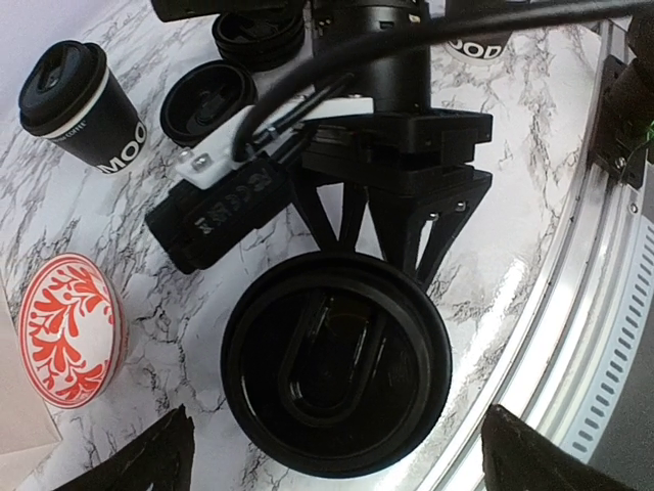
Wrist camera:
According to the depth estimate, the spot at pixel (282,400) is 11.6 cm from the camera.
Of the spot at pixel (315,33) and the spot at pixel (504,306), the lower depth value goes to the spot at pixel (315,33).
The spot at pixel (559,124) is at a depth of 27.1 cm.
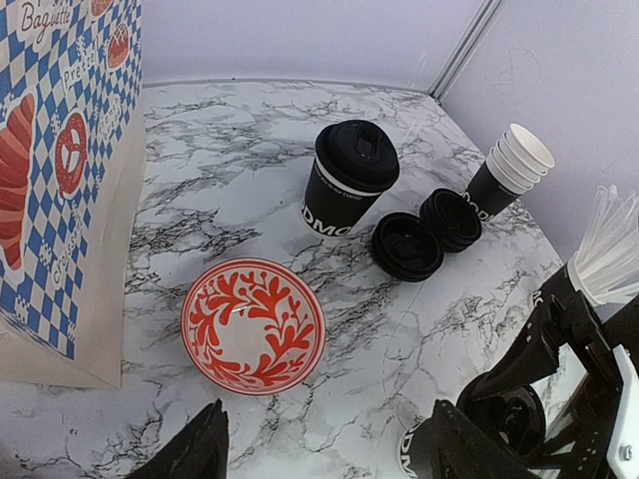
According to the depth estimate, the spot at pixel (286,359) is 27.7 cm from the camera.
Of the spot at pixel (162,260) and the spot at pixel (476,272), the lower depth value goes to the spot at pixel (162,260).
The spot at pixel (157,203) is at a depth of 34.7 cm.
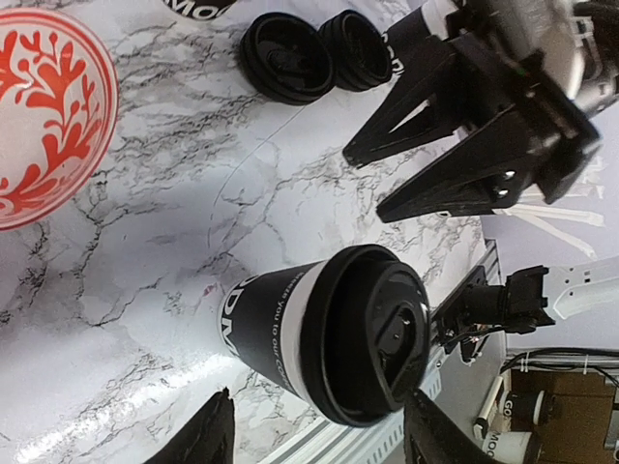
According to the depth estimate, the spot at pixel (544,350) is 58.6 cm from the camera.
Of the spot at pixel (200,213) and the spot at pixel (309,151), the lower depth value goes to the spot at pixel (200,213).
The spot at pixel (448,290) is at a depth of 44.1 cm.
